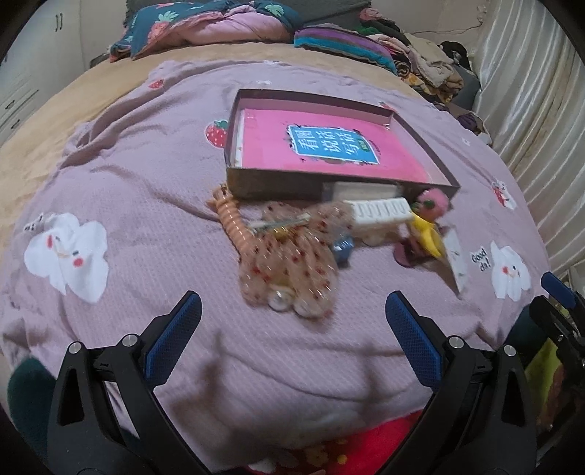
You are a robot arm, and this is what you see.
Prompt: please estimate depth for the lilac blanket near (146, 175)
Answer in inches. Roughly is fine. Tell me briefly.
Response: The lilac blanket near (146, 175) lies at roughly 8 in from the camera.

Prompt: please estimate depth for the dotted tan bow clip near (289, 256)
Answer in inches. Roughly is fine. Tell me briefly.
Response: The dotted tan bow clip near (289, 256) lies at roughly 6 in from the camera.

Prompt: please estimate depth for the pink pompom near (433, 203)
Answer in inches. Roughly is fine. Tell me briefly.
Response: The pink pompom near (433, 203) lies at roughly 9 in from the camera.

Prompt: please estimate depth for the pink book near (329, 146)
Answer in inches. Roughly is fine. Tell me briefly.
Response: The pink book near (329, 146) lies at roughly 12 in from the camera.

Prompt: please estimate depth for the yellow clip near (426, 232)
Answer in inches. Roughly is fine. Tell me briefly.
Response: The yellow clip near (426, 232) lies at roughly 8 in from the camera.

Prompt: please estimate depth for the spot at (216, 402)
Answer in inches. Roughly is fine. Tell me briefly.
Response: The spot at (216, 402) lies at roughly 5 in from the camera.

